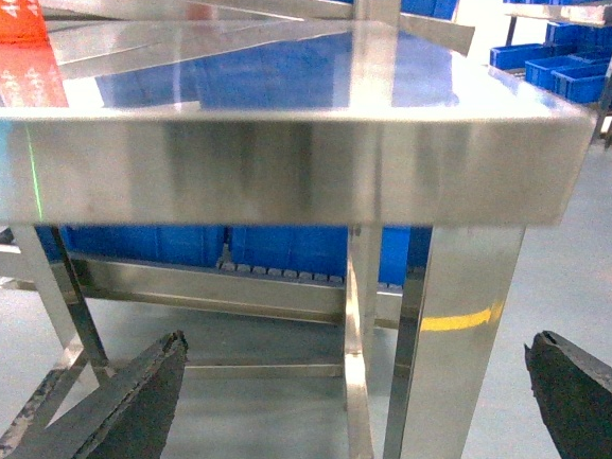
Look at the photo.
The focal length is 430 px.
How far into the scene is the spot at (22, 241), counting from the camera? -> 0.750 m.
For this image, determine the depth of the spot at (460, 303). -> 0.187 m.
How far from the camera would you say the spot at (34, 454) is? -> 0.065 m.
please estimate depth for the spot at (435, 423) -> 0.219 m.
